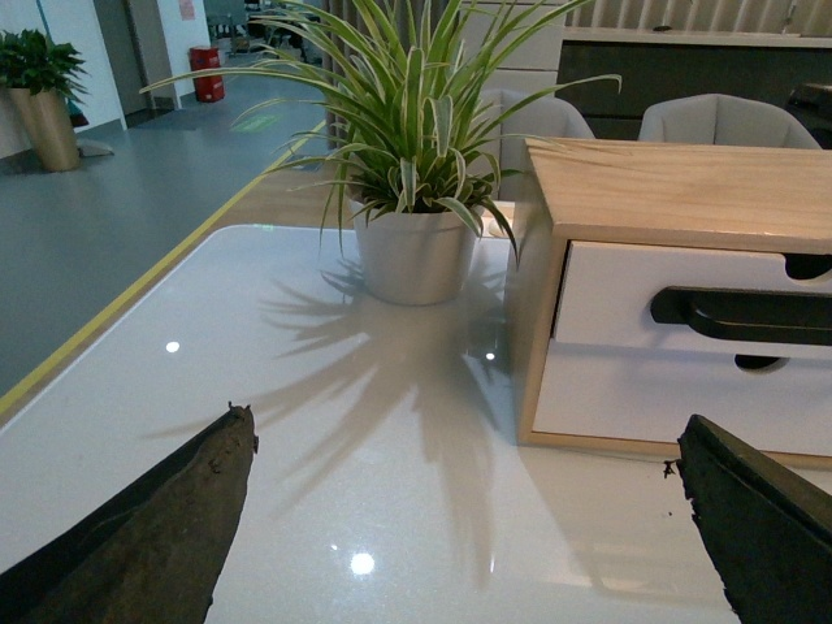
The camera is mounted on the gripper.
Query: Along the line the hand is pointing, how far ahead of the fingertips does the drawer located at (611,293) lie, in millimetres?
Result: about 236 millimetres
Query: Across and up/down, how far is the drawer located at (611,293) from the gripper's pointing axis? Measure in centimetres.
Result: 12.5 centimetres to the right; 9.1 centimetres down
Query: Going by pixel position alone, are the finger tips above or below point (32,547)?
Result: above
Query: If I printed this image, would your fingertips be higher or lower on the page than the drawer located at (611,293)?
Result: lower
